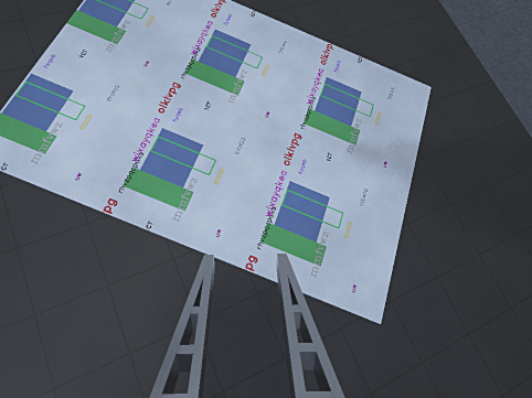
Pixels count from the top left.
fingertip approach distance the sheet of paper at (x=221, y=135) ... 14 cm
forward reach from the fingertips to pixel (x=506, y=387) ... 3 cm
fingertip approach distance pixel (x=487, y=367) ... 4 cm
